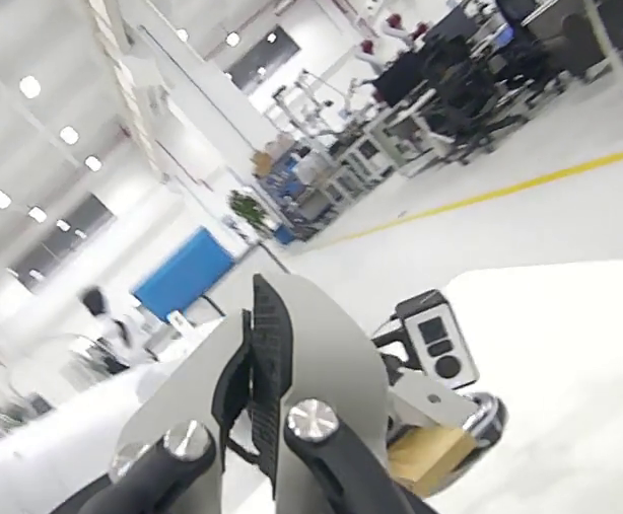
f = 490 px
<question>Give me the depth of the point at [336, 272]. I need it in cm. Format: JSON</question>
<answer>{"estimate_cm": 481.7}</answer>
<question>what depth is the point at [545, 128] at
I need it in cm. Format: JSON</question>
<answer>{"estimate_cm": 370.5}</answer>
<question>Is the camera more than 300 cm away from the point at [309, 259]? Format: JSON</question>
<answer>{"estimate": true}</answer>
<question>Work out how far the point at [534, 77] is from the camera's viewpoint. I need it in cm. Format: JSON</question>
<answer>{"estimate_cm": 440.7}</answer>
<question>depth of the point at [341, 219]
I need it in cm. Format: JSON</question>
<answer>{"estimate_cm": 652.4}</answer>
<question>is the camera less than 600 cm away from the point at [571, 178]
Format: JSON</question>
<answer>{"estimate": true}</answer>
